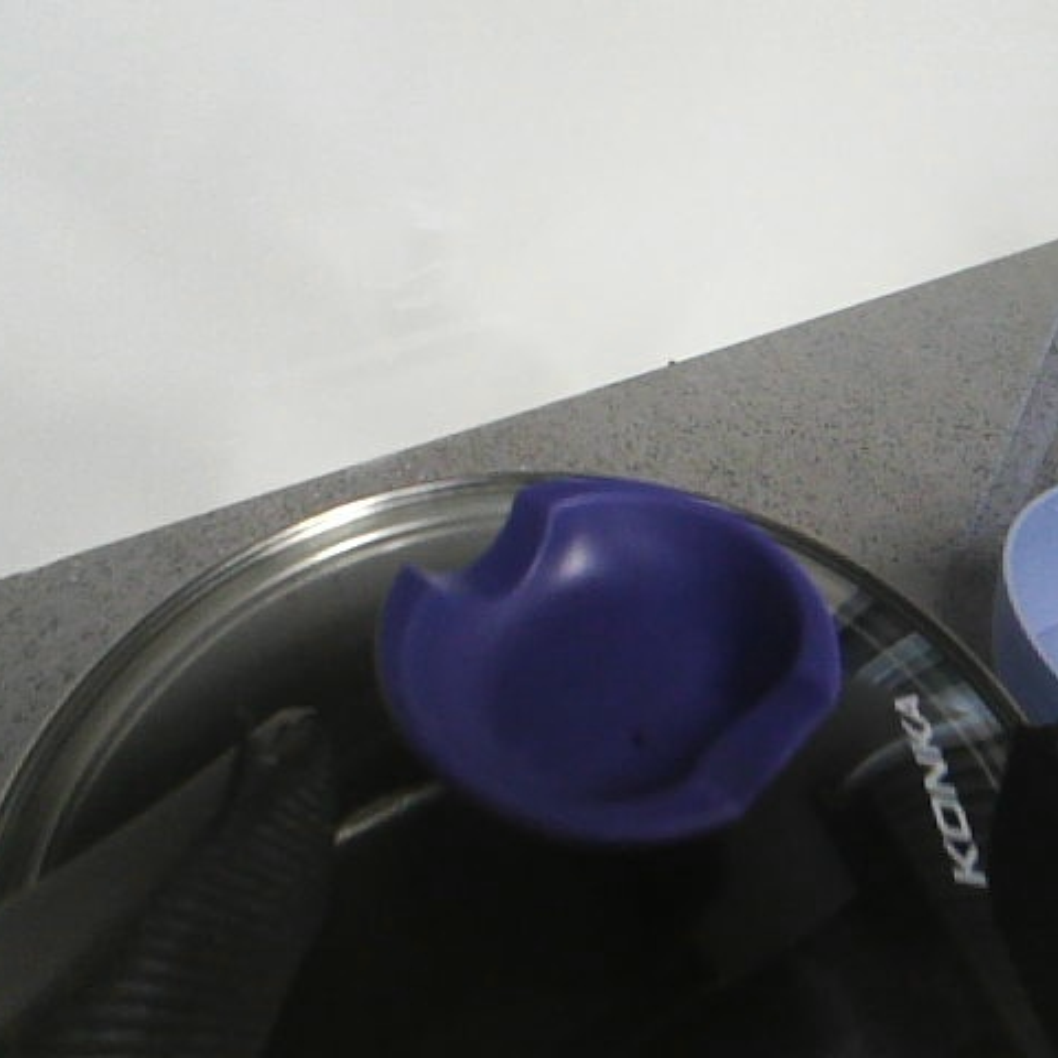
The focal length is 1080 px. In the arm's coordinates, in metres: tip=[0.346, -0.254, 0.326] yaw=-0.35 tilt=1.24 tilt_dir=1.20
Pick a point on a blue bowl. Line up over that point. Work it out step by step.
Blue bowl: at (627, 662)
Where the gripper would land: (665, 833)
Offset right in the picture ~ -0.005 m
Offset up in the picture ~ 0.031 m
Picture right, in the arm's axes = (cos(yaw), sin(yaw)) = (cos(-0.35), sin(-0.35)) = (0.939, -0.343)
Picture up, in the arm's axes = (-sin(yaw), cos(yaw)) = (0.343, 0.939)
Move = offset right * picture right + offset up * picture up = -0.005 * (0.939, -0.343) + 0.031 * (0.343, 0.939) = (0.006, 0.031) m
Goal = tip + move = (0.346, -0.254) + (0.006, 0.031) = (0.352, -0.223) m
Length of the move = sqrt(0.006**2 + 0.031**2) = 0.032 m
Already lined up (within 0.02 m)? 0.032 >= 0.02, so no
